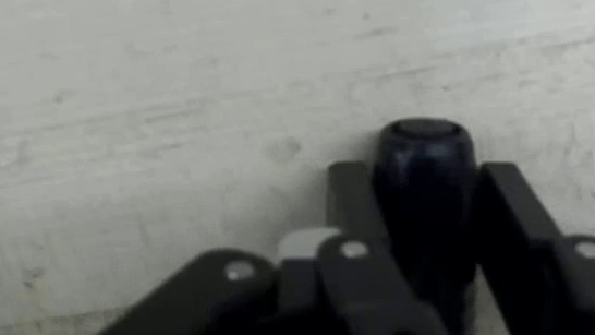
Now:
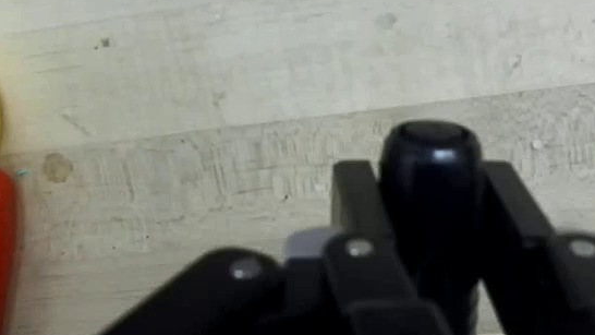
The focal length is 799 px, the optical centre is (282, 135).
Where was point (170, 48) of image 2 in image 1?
out of view
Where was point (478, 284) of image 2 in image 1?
on the gripper
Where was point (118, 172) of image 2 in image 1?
out of view
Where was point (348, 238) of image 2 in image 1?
on the gripper
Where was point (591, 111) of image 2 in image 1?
out of view
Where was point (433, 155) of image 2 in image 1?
moved
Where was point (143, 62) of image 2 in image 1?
out of view
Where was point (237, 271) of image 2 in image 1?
on the gripper
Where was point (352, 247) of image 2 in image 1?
on the gripper
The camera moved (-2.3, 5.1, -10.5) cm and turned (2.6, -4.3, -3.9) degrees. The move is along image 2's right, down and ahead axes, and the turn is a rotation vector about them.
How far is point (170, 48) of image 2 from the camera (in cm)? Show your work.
In image 1: out of view, so can't triangulate
Estimated depth ≈ 29.1 cm
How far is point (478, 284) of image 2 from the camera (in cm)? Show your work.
In image 1: it moves with the camera, so can't triangulate
Estimated depth ≈ 16.6 cm
